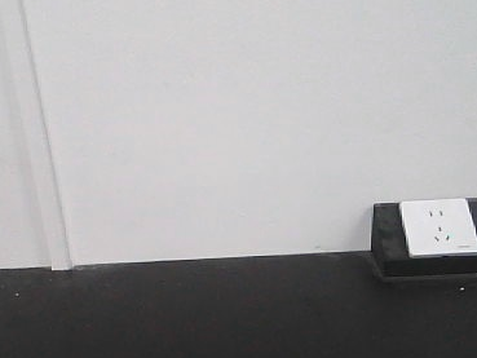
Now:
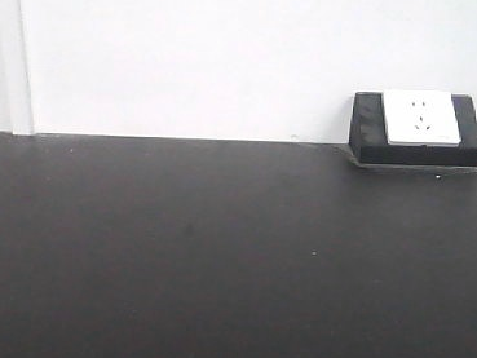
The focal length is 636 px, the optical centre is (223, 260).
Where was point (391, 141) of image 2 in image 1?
[412, 255]
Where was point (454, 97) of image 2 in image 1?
[470, 202]
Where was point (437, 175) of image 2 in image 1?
[461, 286]
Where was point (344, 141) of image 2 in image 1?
[366, 249]
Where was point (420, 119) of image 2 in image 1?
[439, 229]
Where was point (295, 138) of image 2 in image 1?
[318, 249]
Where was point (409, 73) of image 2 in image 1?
[423, 181]
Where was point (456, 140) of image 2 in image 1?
[476, 248]
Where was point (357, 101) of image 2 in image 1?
[375, 214]
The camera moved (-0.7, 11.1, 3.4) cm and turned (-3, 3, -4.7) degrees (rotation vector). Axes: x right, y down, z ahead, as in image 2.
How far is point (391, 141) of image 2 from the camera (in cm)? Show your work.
Match in image 1: (412, 255)
Lens distortion: small
With the camera's turn undone = (412, 255) rotated by (3, -3, 4.7) degrees = (378, 236)
Shift in y = 236 - 141 = 95 px
Pixels from centre = 236 - 260 = -24 px
Depth = (focal length · move down - pixels from centre · move ahead) / shift = (636 · 11.1 - (-24) · 3.4) / 95 = (7059.6 - (-81.6)) / 95 = 7141.2 / 95 = 75.2 cm
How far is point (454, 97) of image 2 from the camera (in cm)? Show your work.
Match in image 1: (470, 202)
Lens distortion: small
With the camera's turn undone = (470, 202) rotated by (3, -3, 4.7) degrees = (439, 189)
Shift in y = 189 - 97 = 92 px
Pixels from centre = 189 - 260 = -71 px
Depth = (focal length · move down - pixels from centre · move ahead) / shift = (636 · 11.1 - (-71) · 3.4) / 92 = (7059.6 - (-241.4)) / 92 = 7301 / 92 = 79.4 cm
